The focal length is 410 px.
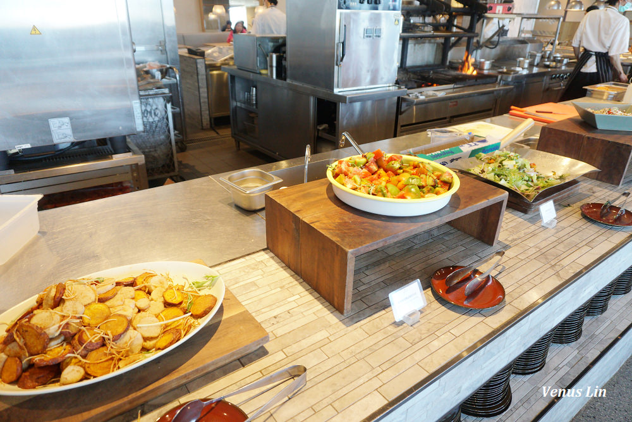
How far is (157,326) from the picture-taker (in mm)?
842

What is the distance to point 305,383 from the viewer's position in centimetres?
87

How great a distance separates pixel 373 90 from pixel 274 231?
112 inches

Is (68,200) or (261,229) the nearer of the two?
(261,229)

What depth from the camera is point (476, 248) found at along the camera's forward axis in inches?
54.9

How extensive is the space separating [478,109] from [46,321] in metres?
4.89

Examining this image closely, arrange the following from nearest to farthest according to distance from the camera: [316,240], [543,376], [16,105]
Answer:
1. [316,240]
2. [543,376]
3. [16,105]

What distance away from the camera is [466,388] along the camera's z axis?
3.60ft

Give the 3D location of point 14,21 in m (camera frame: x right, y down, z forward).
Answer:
(-1.51, -0.95, 2.06)

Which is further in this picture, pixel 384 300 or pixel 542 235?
pixel 542 235

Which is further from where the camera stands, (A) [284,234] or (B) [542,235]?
(B) [542,235]

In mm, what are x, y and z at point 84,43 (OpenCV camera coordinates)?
(-1296, -933, 2307)

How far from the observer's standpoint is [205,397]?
82cm

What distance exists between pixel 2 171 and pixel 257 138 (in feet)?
9.33

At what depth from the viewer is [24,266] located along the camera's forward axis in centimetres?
124

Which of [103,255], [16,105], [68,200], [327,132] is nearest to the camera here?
[103,255]

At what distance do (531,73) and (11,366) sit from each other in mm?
6075

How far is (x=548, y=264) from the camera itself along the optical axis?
1.31 metres

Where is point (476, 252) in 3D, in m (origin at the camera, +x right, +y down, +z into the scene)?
(0.53, 0.14, 1.37)

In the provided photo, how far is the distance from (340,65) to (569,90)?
297 cm

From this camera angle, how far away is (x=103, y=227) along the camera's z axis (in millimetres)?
1461

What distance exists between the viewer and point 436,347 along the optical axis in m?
0.98

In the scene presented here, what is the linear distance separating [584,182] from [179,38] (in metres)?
8.08
